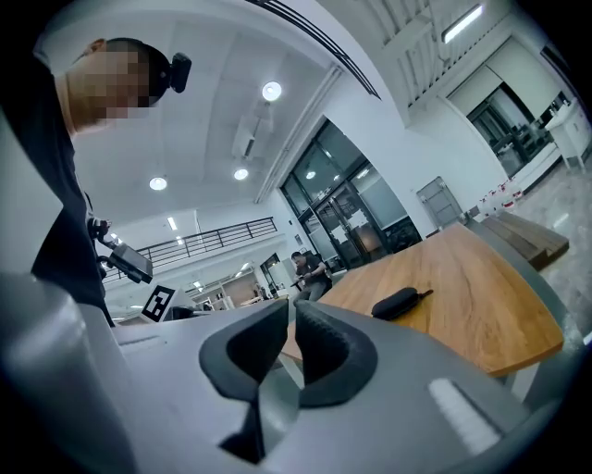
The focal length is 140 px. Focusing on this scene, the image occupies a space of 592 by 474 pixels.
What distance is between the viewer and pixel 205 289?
4.96m

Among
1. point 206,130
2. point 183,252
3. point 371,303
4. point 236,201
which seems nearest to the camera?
point 371,303

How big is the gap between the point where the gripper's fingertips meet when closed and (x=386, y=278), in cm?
75.0

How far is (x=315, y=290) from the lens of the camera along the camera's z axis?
185.5 cm

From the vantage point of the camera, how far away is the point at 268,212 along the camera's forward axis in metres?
6.19

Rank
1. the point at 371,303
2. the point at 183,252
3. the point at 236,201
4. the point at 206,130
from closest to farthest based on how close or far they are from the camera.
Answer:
the point at 371,303 < the point at 206,130 < the point at 183,252 < the point at 236,201

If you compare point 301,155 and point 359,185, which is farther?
point 301,155

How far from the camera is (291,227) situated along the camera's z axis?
5.34 meters

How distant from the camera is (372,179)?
3.15 m

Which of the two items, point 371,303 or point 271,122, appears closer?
point 371,303

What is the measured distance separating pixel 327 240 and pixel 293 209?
1.87 metres

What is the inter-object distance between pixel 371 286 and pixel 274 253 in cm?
593.6

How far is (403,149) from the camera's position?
2168 millimetres

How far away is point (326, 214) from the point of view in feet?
14.50

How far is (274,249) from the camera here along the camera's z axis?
19.809 feet

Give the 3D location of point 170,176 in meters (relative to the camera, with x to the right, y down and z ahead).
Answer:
(-4.048, -1.873, 3.530)

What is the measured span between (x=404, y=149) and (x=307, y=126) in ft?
9.25

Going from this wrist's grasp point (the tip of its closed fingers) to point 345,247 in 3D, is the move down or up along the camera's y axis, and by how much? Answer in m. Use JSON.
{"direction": "down", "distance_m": 0.389}

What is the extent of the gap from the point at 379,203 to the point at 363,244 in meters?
1.26

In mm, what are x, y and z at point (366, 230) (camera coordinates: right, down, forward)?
(1989, -93, 3597)

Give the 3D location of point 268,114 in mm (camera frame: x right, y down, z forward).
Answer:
(-741, -3471, 3335)

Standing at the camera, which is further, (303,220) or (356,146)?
(303,220)

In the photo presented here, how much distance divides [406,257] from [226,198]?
6242mm

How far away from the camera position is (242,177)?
181.68 inches

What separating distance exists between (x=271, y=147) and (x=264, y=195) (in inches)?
80.27

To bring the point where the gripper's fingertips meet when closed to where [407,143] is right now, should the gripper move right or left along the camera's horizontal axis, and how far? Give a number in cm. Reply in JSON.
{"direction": "right", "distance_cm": 227.6}

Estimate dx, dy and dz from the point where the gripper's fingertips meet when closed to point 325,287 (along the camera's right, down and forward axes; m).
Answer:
(0.459, 0.737, 1.845)
